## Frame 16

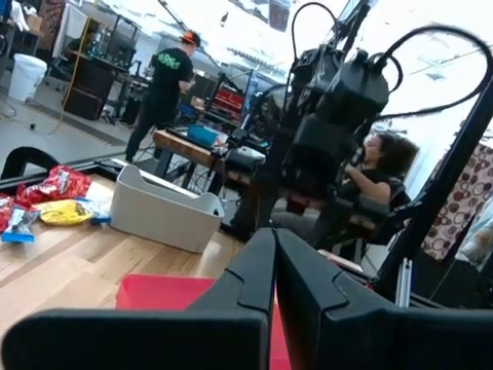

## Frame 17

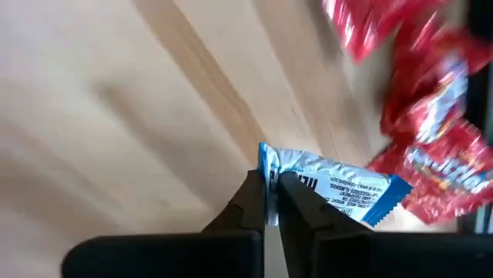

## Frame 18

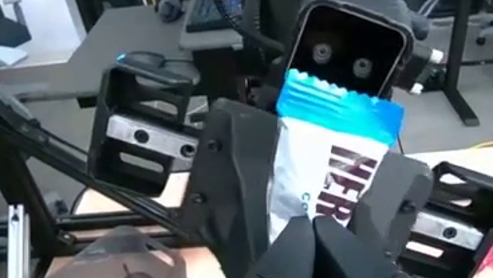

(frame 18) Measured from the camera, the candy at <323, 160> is 16 cm away.
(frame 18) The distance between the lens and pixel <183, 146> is 19 cm.
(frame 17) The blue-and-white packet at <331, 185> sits 11 cm from the camera.
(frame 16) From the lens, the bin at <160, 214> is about 56 cm away.
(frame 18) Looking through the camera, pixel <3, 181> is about 58 cm away.
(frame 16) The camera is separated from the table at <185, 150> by 179 cm.
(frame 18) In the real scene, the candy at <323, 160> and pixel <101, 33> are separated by 129 cm, point to point.
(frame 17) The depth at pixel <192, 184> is 17 cm.
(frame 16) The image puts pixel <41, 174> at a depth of 60 cm.
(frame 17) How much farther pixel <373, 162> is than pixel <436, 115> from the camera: 4 cm.
